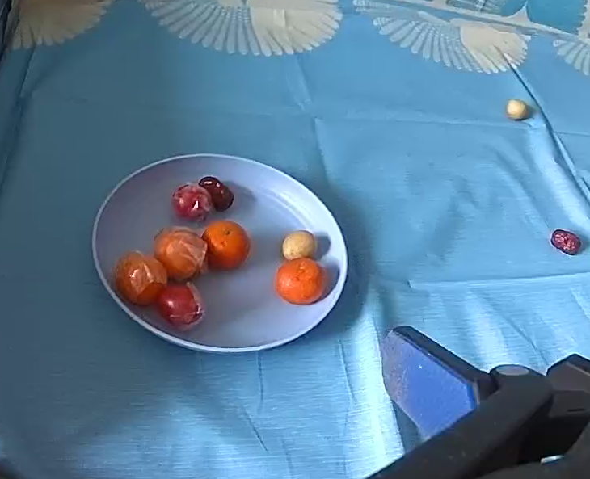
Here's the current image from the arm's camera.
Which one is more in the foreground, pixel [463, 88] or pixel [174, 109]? pixel [174, 109]
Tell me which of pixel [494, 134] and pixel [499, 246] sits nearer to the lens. pixel [499, 246]
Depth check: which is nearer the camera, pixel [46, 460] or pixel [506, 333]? pixel [46, 460]
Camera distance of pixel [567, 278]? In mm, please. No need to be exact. 525
